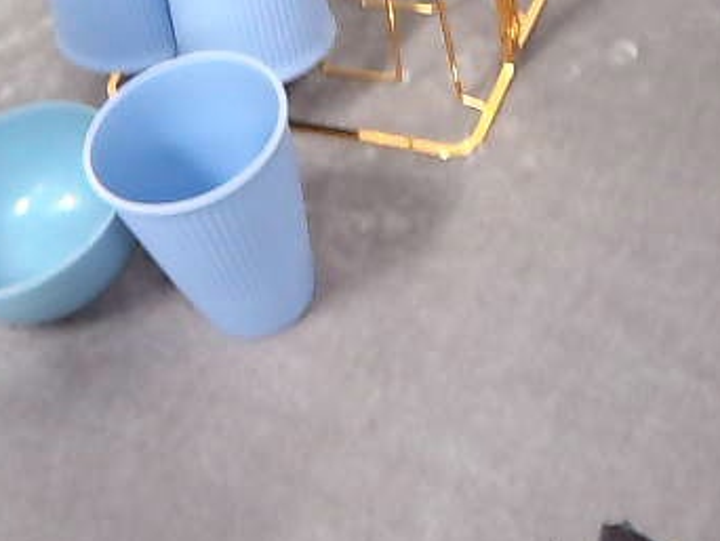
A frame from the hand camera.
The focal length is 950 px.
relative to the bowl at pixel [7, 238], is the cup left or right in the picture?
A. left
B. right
B
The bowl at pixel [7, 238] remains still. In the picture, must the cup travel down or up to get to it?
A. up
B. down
B
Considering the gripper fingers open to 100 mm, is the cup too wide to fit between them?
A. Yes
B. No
B
